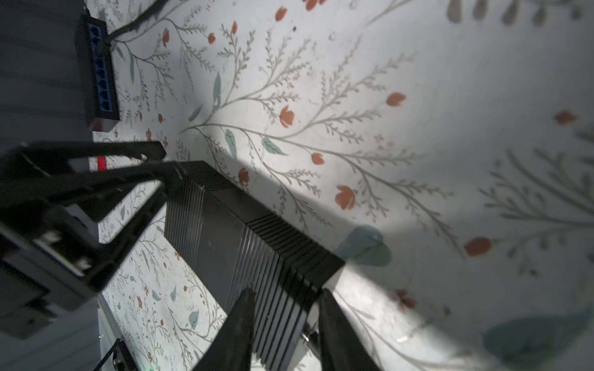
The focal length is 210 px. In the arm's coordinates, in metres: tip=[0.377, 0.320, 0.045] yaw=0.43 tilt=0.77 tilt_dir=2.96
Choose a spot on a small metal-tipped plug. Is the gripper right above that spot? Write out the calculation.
Small metal-tipped plug: at (307, 335)
Going straight down, the gripper lands at: (283, 300)
Error right in the picture ≈ 0.024 m
Error up in the picture ≈ 0.006 m, ignoring height (the point only appears below the landing spot because of the viewpoint)
Picture right, in the arm's axes = (cos(yaw), sin(yaw)) = (cos(0.43), sin(0.43)) = (0.909, 0.417)
Picture up, in the arm's axes = (-sin(yaw), cos(yaw)) = (-0.417, 0.909)
Move = error right * picture right + error up * picture up = 0.024 * (0.909, 0.417) + 0.006 * (-0.417, 0.909) = (0.019, 0.015) m
Goal = tip + move = (0.377, 0.320) + (0.019, 0.015) = (0.396, 0.335) m
Length of the move = sqrt(0.019^2 + 0.015^2) = 0.024 m
Lined up (within 0.02 m)? 0.024 >= 0.02, so no
